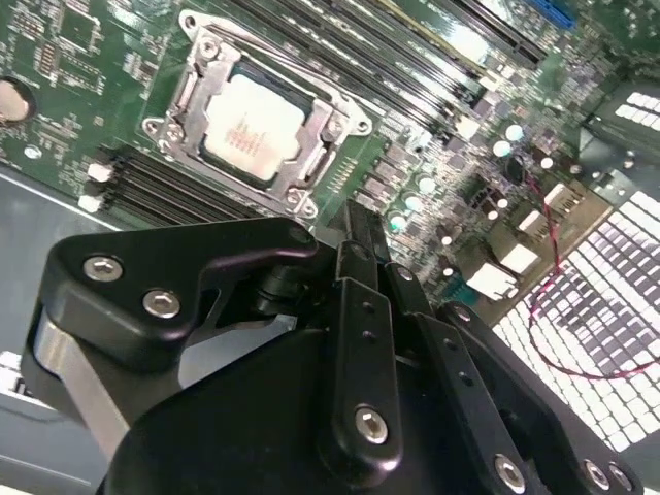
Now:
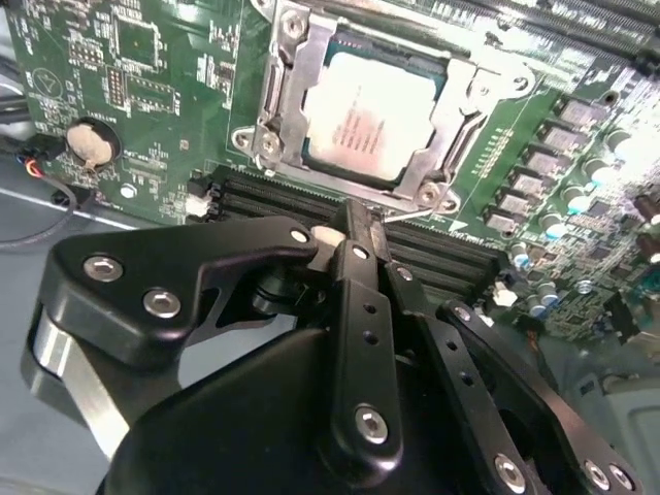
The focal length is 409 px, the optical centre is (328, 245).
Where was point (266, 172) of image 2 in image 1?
[166, 158]
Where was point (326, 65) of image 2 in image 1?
[228, 81]
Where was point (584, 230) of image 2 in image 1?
[404, 247]
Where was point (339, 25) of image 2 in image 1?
[242, 56]
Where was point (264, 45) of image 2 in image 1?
[184, 57]
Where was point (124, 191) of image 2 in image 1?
[28, 151]
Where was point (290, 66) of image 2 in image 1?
[201, 76]
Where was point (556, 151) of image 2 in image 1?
[384, 180]
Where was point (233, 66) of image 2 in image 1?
[156, 66]
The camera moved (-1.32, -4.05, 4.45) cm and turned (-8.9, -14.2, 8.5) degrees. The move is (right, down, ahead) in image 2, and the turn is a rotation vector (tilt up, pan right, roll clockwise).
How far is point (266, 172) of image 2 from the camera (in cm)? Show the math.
In image 1: (166, 158)
Lens distortion: small
Corrected for the turn = (166, 158) rotated by (8.9, 14.2, -8.5) degrees = (255, 115)
Parallax in y = 115 - 172 = -57 px
Pixels from centre = 115 - 245 = -130 px
Depth = (focal length * move down - pixels from centre * move ahead) / parallax = (409 * (-4.05) - (-130) * 4.45) / (-57) = (-1656.45 - (-578.5)) / (-57) = -1077.95 / (-57) = 18.9 cm
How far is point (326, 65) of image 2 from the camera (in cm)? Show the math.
In image 1: (228, 81)
Lens distortion: small
Corrected for the turn = (228, 81) rotated by (8.9, 14.2, -8.5) degrees = (299, 20)
Parallax in y = 20 - 65 = -45 px
Pixels from centre = 20 - 245 = -225 px
Depth = (focal length * move down - pixels from centre * move ahead) / parallax = (409 * (-4.05) - (-225) * 4.45) / (-45) = (-1656.45 - (-1001.25)) / (-45) = -655.2 / (-45) = 14.6 cm
